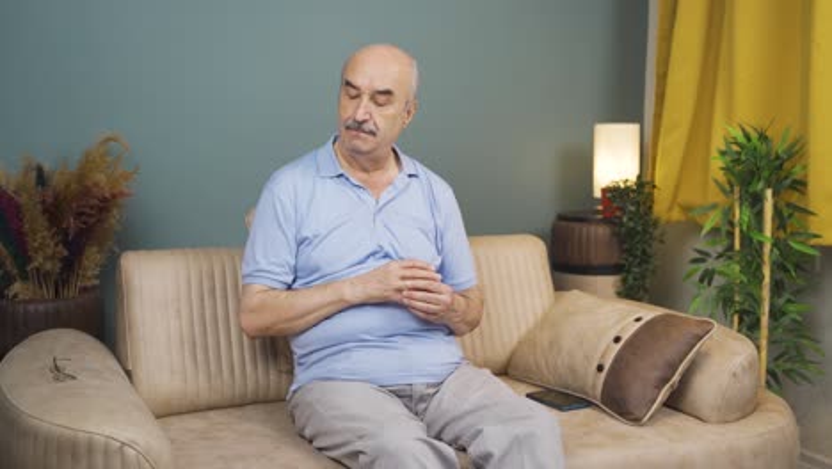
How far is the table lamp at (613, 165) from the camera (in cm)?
310.5
